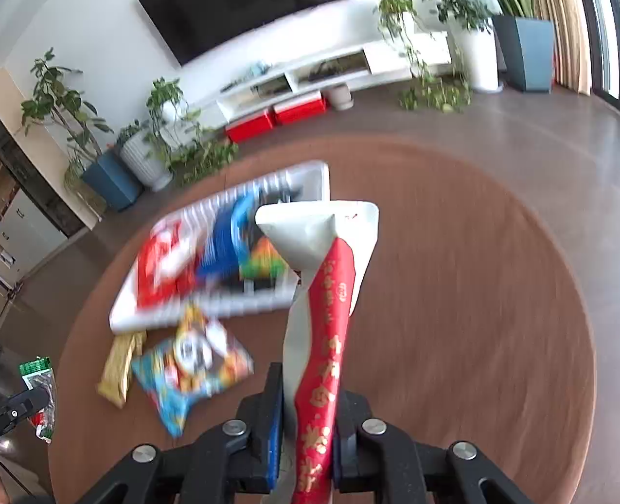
Compute the depth of the light-blue snack bag seen at column 193, row 371 in camera coordinates.
Approximately 201 mm.
depth of the red-and-white snack bag seen at column 325, row 337
It's 80 mm away.
Estimate depth: the point at column 147, row 431.
Roughly 203 mm from the viewpoint.
Camera-to-point at column 256, row 345 range?
About 230 mm from the camera.
